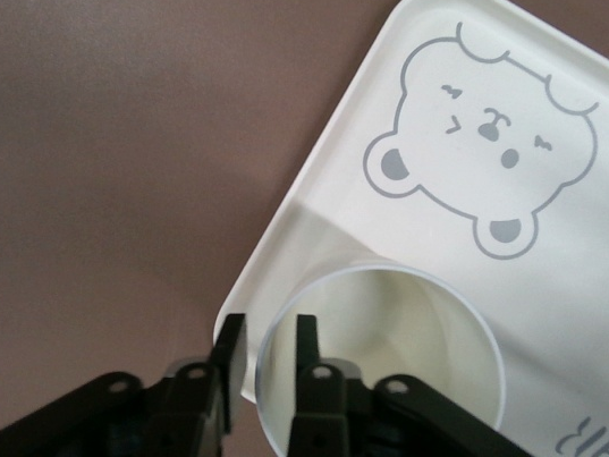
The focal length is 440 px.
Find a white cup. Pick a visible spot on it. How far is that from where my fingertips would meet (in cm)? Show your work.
Where the fingertips would meet: at (269, 355), depth ≈ 16.4 cm
White cup: at (390, 320), depth ≈ 21.1 cm
Ahead = object depth - fingertip depth = 21.1 - 16.4 = 4.7 cm
Right of the fingertips ≈ 5.5 cm
Down from the fingertips ≈ 0.1 cm
Total distance = √(ahead² + right² + down²) = √(4.7² + 5.5² + 0.1²) = 7.2 cm
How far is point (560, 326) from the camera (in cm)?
21.6
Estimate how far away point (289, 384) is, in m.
0.147
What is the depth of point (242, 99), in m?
0.216
